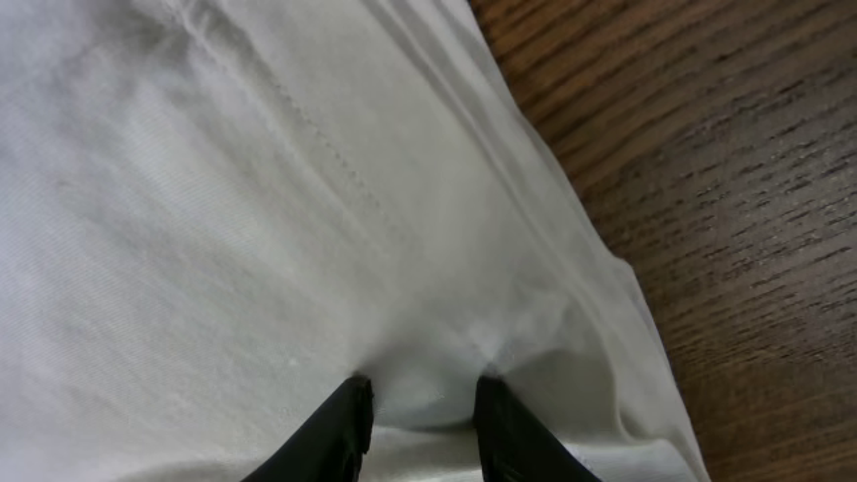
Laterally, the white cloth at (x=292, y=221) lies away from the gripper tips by 2.5 centimetres left.
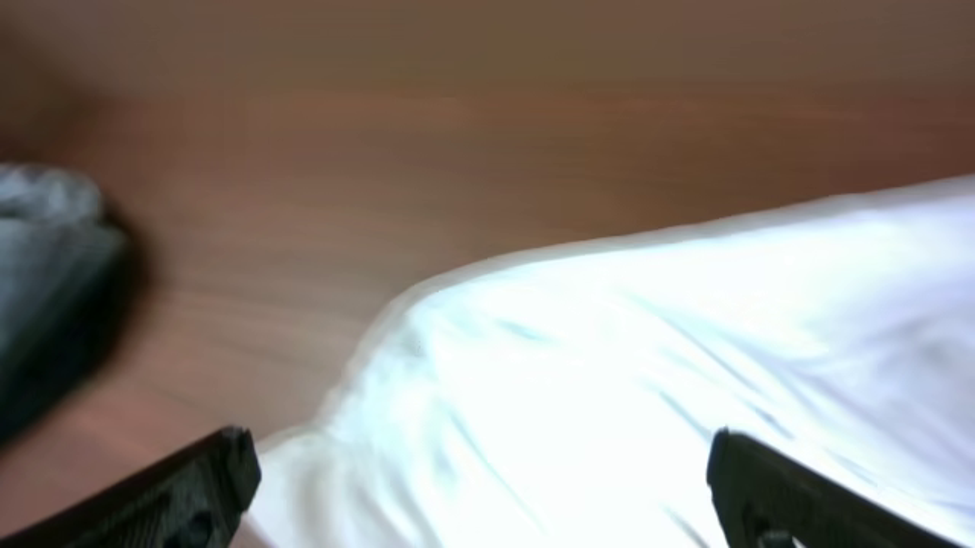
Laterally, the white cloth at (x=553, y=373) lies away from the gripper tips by 4.1 centimetres right.
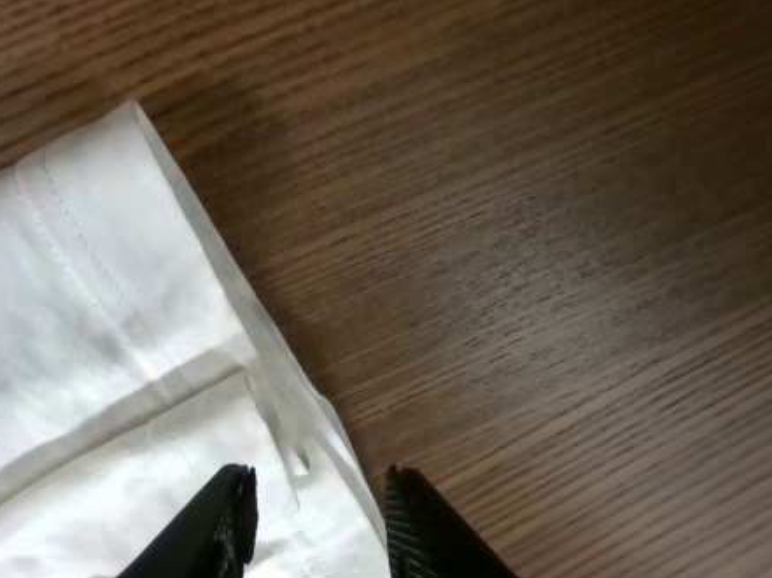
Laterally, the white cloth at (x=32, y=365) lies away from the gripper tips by 7.0 centimetres left.
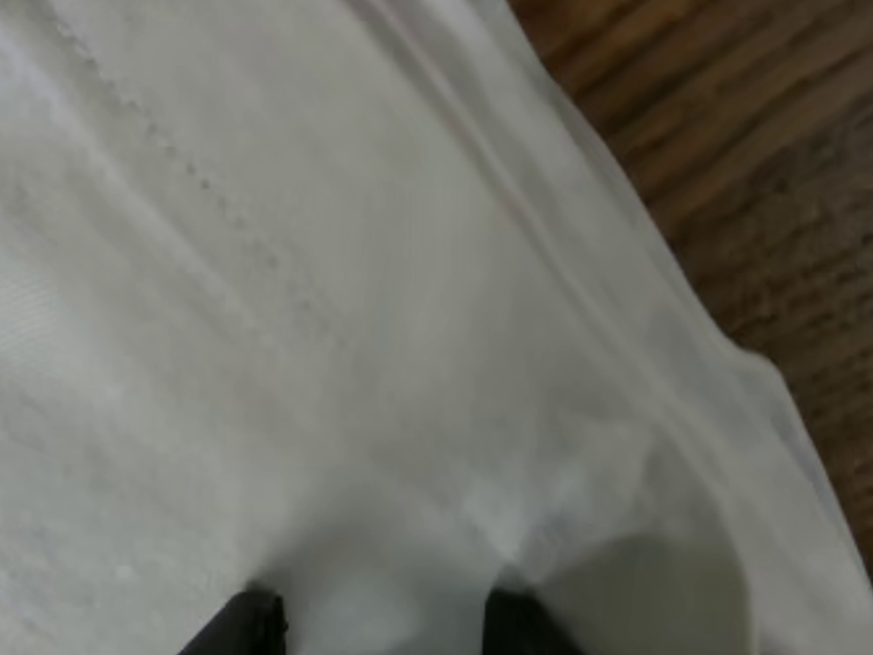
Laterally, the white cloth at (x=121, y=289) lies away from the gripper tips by 2.6 centimetres left.
